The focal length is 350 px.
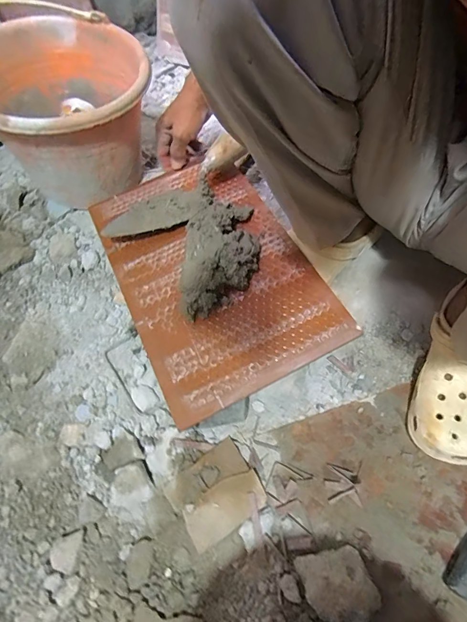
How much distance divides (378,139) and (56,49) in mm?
639

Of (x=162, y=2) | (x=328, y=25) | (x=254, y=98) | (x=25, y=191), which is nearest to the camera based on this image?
(x=328, y=25)

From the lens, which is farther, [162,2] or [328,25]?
[162,2]

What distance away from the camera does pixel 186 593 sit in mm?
372

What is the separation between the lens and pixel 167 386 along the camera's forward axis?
1.384ft

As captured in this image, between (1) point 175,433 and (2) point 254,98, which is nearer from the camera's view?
(2) point 254,98

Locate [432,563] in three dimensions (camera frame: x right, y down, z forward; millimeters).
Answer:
(208, 264, 366)

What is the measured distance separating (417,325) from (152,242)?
403 mm

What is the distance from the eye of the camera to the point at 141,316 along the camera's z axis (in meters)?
0.470

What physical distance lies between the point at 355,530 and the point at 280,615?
4.52 inches

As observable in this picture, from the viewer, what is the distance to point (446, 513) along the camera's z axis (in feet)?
1.265

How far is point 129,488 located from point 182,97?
0.539m

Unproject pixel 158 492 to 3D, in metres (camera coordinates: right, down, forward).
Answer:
(-0.092, 0.222, 0.427)

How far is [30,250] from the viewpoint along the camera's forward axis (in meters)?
0.590

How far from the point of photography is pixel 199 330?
0.454 metres

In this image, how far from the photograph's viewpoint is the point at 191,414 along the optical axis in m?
0.406

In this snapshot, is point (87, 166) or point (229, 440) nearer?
point (229, 440)

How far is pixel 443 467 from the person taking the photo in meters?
0.403

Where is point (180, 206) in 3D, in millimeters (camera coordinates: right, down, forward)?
(-81, -158, 531)

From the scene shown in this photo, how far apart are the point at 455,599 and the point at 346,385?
23.3cm

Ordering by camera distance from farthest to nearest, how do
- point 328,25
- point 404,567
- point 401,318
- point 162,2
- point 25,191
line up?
point 162,2
point 25,191
point 401,318
point 404,567
point 328,25

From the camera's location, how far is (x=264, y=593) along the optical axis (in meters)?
0.371

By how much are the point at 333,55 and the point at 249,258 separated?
11.02 inches
